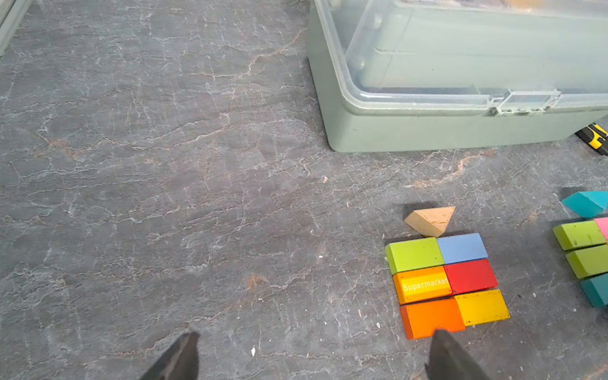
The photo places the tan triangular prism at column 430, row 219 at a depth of 369 millimeters.
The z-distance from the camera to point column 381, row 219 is 390 millimeters.
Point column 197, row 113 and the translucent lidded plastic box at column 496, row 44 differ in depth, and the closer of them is the translucent lidded plastic box at column 496, row 44.
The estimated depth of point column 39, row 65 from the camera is 394 millimeters.
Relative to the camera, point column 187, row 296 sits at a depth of 315 millimeters.
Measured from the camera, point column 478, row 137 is 427 millimeters away.
